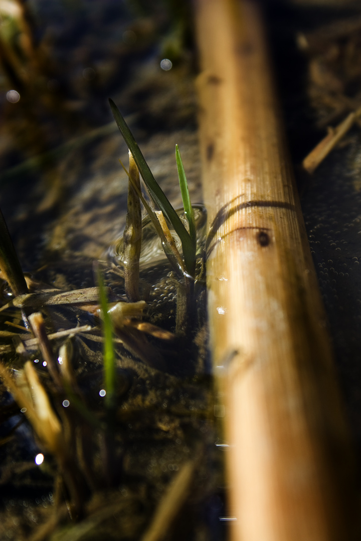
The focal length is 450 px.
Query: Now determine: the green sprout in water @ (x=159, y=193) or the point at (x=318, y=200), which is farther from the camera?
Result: the point at (x=318, y=200)
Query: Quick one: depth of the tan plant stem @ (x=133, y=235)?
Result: roughly 77 millimeters
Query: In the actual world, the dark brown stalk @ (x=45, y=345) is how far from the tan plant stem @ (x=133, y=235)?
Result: roughly 23 millimeters
